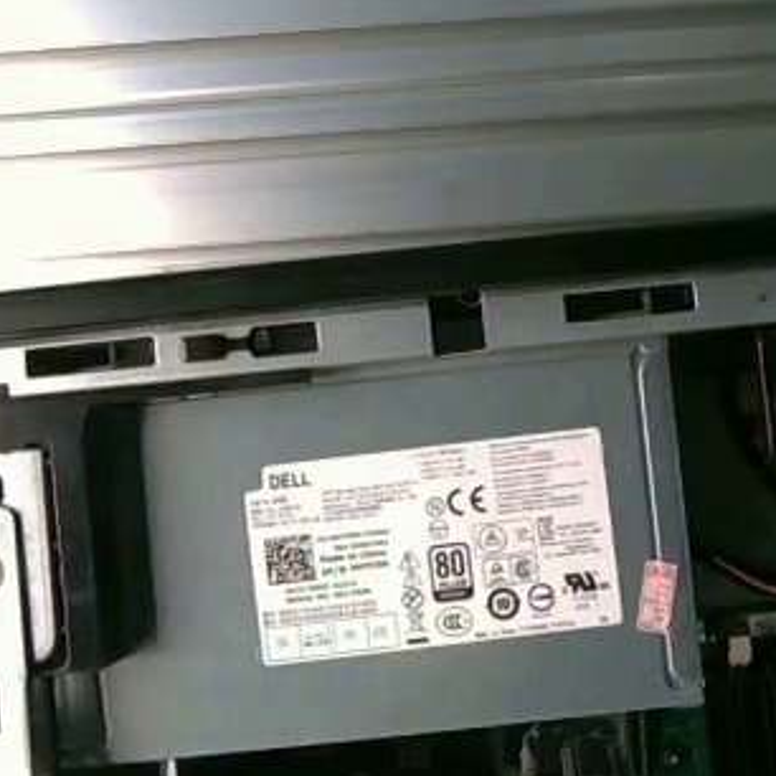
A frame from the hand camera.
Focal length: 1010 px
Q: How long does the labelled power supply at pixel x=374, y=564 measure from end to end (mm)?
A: 113
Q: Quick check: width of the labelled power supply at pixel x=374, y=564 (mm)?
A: 77
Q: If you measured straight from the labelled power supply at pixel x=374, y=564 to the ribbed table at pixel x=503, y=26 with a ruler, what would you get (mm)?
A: 241
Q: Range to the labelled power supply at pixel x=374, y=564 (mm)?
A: 215
